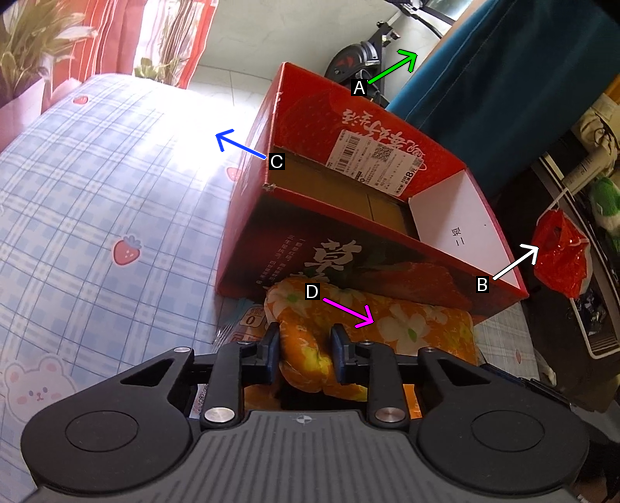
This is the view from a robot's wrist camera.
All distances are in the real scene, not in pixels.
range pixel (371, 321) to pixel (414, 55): 65.5 inches
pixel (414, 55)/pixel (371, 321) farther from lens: pixel (414, 55)
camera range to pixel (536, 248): 16.3 inches
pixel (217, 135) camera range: 13.9 inches
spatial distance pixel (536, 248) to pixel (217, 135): 22.5 inches
